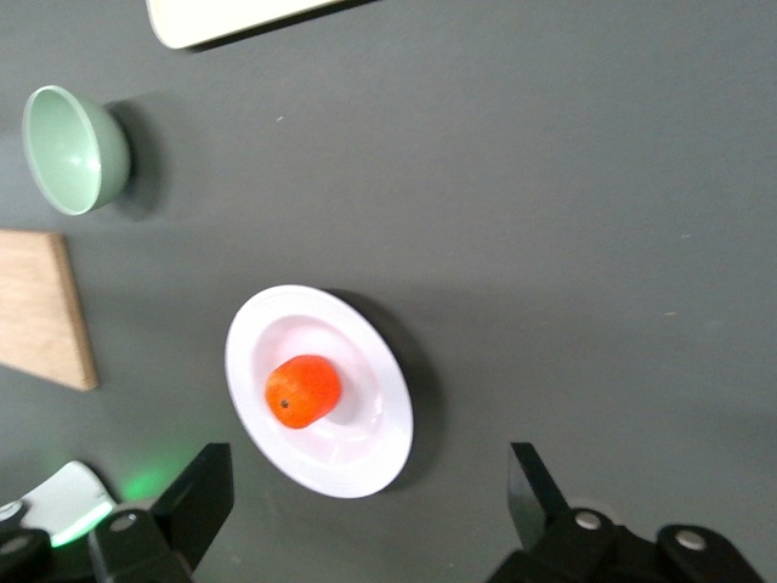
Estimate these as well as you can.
Of the orange at <304, 389> and the green bowl at <77, 151>, the narrower object in reality is the orange.
The side of the image the plate at <352, 452> must move toward to reach the wooden board at <44, 340> is the left.
For the green bowl at <77, 151> to be centred across the width of the image, it must move to the right.
The side of the image the wooden board at <44, 340> must move toward to reach the orange at <304, 389> is the right.
Distance to the camera of the orange at <304, 389>, compared with the wooden board at <44, 340>: closer.
The way the plate at <352, 452> must go, vertically in the frame, to land at the wooden board at <44, 340> is up.
Against the wooden board at <44, 340>, in depth from the camera, the plate at <352, 452> is closer.
The way the green bowl at <77, 151> must go, vertically in the frame, to land at the wooden board at <44, 340> is down.
